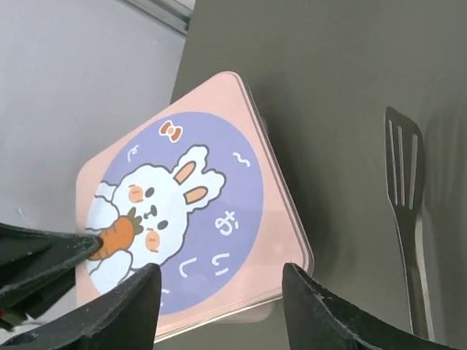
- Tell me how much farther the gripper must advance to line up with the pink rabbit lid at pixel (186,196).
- Approximately 11 cm.
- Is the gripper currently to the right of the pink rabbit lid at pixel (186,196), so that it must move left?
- Yes.
